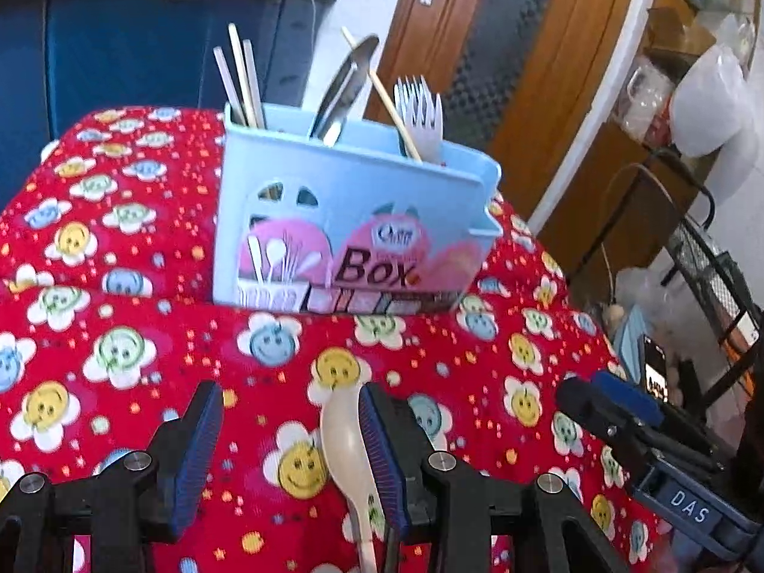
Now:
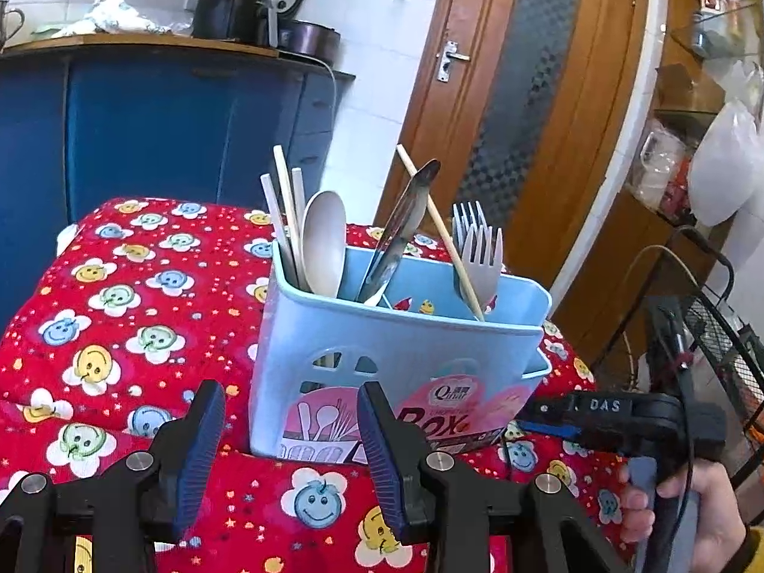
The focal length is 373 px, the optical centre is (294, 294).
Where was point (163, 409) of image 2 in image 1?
[134, 270]
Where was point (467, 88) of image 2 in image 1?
[450, 12]
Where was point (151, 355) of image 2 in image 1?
[125, 226]
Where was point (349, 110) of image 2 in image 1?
[330, 32]
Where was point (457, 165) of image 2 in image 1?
[439, 84]
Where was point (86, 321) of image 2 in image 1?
[68, 206]
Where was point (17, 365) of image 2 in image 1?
[5, 250]
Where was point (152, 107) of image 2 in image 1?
[129, 32]
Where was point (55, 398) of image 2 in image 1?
[37, 270]
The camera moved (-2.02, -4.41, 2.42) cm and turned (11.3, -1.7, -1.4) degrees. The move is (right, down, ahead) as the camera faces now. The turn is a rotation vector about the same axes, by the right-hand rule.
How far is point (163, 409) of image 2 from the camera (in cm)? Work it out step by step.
In image 1: (134, 270)
Lens distortion: too large to triangulate
Depth ≈ 22.1 cm
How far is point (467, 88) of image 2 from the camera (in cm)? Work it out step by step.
In image 1: (450, 12)
Lens distortion: too large to triangulate
Depth ≈ 116.7 cm
